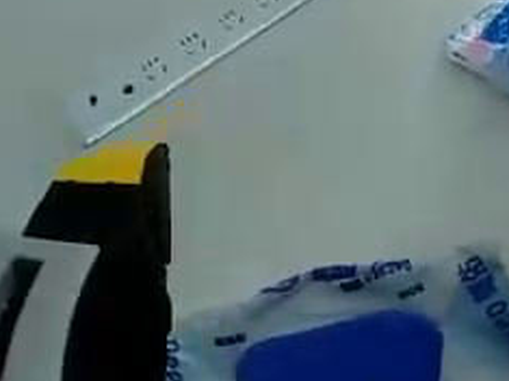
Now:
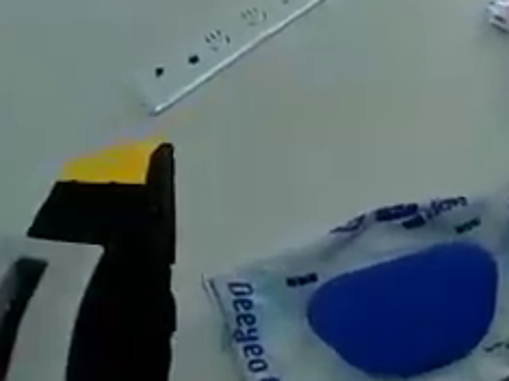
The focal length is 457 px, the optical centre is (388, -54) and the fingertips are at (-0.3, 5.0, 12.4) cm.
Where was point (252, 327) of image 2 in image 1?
out of view
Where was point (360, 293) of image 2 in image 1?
[292, 357]
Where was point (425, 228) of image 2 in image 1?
[364, 292]
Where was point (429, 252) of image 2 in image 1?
[368, 318]
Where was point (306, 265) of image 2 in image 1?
[234, 324]
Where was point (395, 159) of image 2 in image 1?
[335, 213]
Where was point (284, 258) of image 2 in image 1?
[212, 316]
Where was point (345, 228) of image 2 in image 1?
[276, 288]
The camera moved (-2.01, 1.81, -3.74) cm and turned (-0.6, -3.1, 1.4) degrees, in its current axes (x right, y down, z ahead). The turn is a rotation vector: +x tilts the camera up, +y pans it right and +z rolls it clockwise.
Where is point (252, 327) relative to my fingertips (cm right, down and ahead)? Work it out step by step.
Match in image 1: out of view, so can't triangulate
Estimated depth ~ 17.4 cm
Right of the camera ~ -7.4 cm
Down from the camera ~ 20.5 cm
From the fingertips = (right, down, depth) - fingertips = (-7.4, 20.5, 17.4) - (-0.3, 5.0, 12.4) = (-7.1, 15.5, 5.0) cm
Between the fingers? no
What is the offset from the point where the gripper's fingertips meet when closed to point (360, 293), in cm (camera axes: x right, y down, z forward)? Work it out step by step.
Match in image 1: (292, 357)
Lens distortion: too large to triangulate
Estimated depth ~ 20.1 cm
Right of the camera ~ -1.6 cm
Down from the camera ~ 19.4 cm
From the fingertips = (right, down, depth) - fingertips = (-1.6, 19.4, 20.1) - (-0.3, 5.0, 12.4) = (-1.3, 14.4, 7.7) cm
Between the fingers? no
